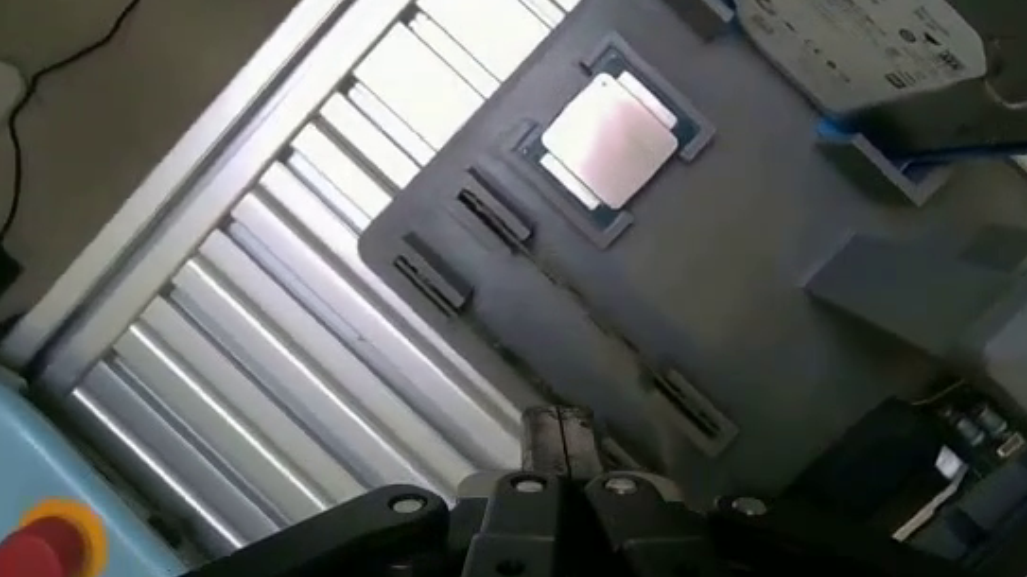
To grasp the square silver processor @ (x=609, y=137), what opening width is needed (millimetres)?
41

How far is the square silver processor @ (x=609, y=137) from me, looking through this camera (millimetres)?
287

